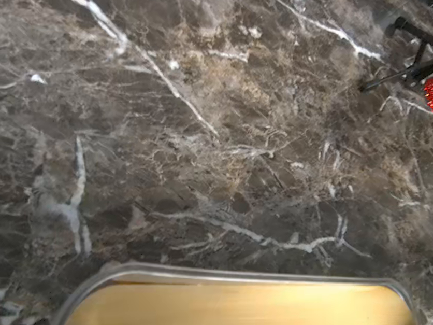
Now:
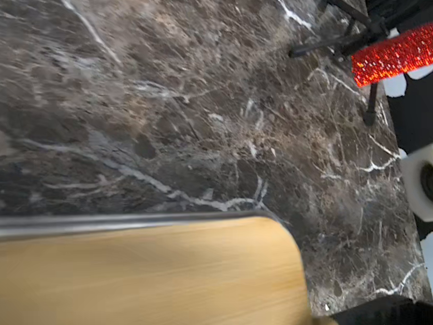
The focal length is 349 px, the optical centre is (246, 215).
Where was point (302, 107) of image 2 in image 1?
[376, 139]
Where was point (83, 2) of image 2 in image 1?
[186, 89]
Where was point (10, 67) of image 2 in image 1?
[140, 156]
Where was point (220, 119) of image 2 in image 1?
[301, 166]
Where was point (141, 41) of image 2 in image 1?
[232, 110]
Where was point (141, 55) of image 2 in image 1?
[232, 122]
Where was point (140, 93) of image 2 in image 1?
[234, 156]
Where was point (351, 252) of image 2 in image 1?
out of view
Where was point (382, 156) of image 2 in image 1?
out of view
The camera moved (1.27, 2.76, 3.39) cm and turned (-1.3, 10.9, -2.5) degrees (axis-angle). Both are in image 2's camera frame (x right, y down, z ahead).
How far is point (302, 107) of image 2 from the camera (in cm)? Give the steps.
Same point in image 1: (376, 139)
Lens distortion: small, but non-square pixels can throw off triangulation
Estimated depth ≈ 40.8 cm
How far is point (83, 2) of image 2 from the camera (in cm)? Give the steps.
Same point in image 1: (186, 89)
Lens distortion: small, but non-square pixels can throw off triangulation
Estimated depth ≈ 23.2 cm
